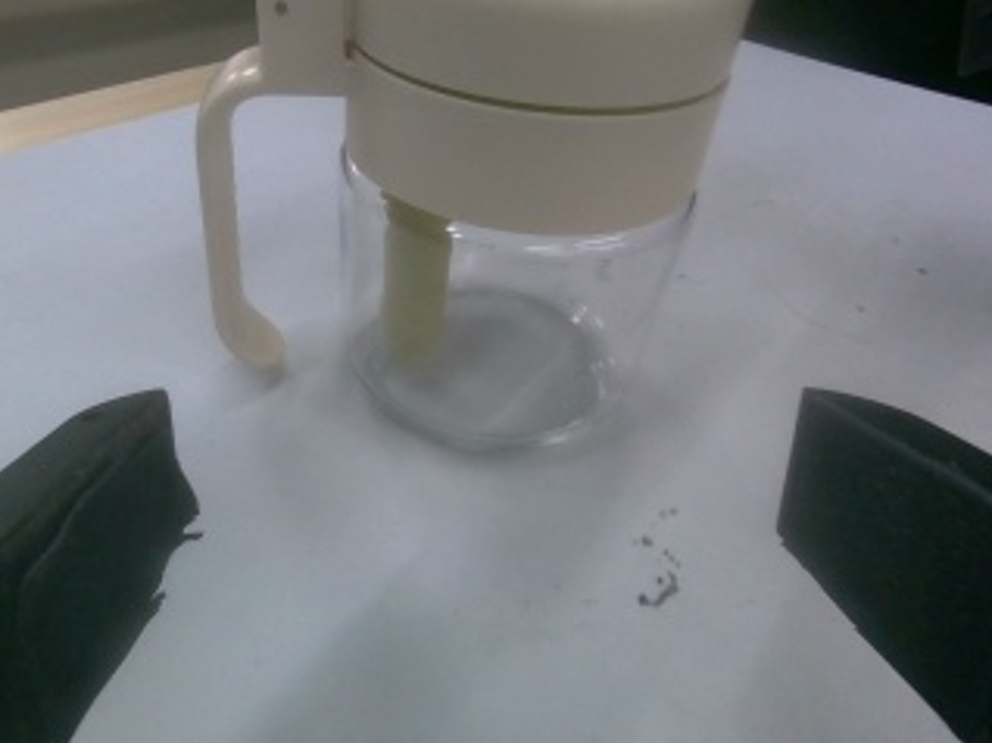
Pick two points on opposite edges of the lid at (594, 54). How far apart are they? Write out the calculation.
Physical size ≈ 6.9 cm
Edges: (366, 54), (731, 54)
Apparent size = 731 − 366 = 365 px
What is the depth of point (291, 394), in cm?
19.6
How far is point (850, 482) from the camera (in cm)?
7.3
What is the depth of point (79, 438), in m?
0.079
